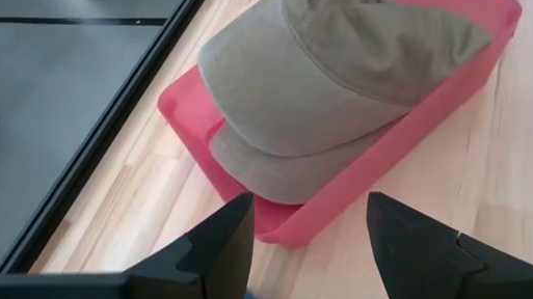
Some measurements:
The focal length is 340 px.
estimated depth of the pink bin seen at (429,117): 10.3 inches
the pink bin seen at (429,117) left/right of gripper: Right
